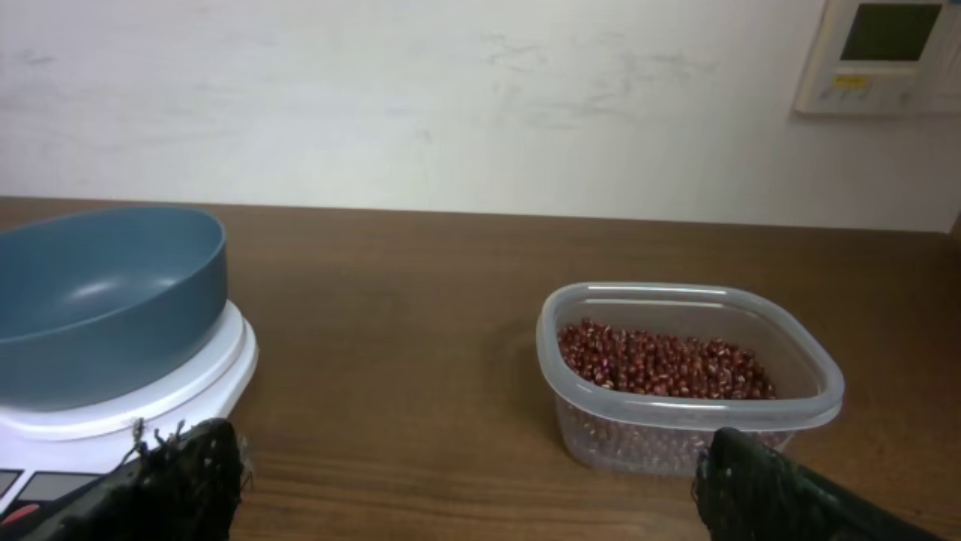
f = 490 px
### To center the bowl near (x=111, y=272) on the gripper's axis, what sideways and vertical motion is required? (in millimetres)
left by 275 mm / down by 81 mm

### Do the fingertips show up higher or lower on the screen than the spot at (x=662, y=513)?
higher

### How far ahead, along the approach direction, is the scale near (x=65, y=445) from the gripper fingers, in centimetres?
13.2 cm

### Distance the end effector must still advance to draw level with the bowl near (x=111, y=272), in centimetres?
25.5 cm

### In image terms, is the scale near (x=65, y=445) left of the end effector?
yes

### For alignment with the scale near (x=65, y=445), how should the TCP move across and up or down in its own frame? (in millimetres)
left by 231 mm / down by 131 mm

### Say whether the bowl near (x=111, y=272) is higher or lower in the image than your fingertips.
higher

